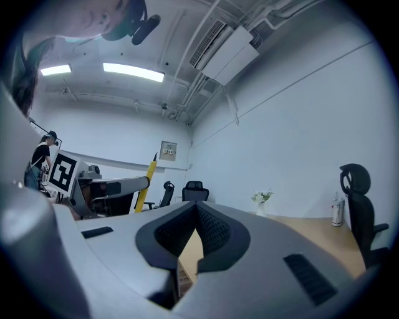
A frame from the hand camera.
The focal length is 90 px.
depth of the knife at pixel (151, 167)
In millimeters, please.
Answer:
The camera is 191 millimeters from the knife at pixel (151, 167).
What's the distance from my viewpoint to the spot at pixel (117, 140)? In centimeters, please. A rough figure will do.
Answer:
About 200 centimeters.
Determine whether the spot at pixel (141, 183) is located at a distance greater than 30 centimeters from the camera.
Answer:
No
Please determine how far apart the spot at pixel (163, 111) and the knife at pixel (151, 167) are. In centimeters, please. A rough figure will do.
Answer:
Just about 275 centimeters.
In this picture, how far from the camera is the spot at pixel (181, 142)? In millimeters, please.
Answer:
About 2861 millimeters from the camera.
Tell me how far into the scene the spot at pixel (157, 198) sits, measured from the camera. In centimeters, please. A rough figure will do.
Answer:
Its depth is about 232 centimeters.
